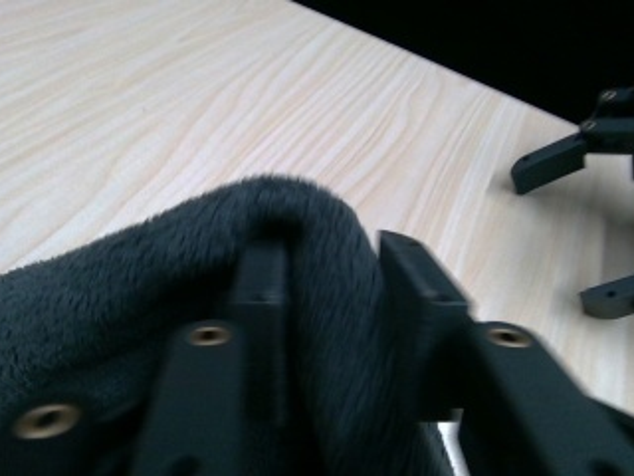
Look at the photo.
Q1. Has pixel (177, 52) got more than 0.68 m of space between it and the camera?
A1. No

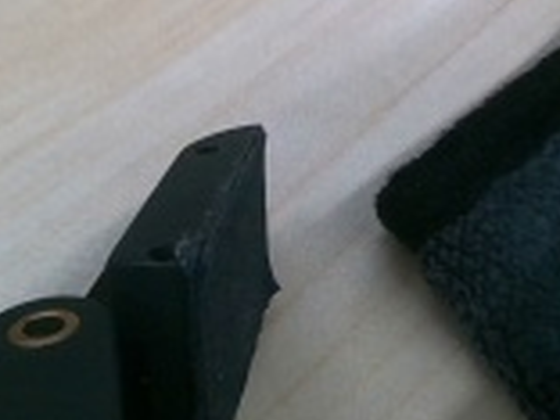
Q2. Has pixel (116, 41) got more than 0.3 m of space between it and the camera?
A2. No

